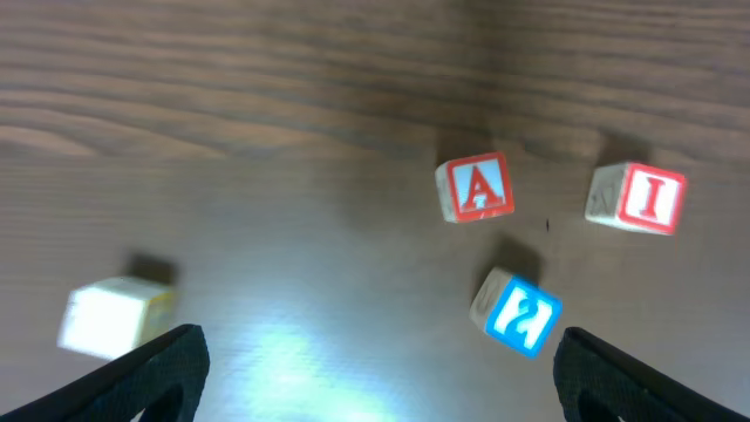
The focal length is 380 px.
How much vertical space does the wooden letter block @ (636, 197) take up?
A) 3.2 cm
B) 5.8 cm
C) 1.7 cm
A) 3.2 cm
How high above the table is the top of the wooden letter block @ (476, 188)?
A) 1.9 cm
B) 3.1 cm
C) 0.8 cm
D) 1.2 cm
B) 3.1 cm
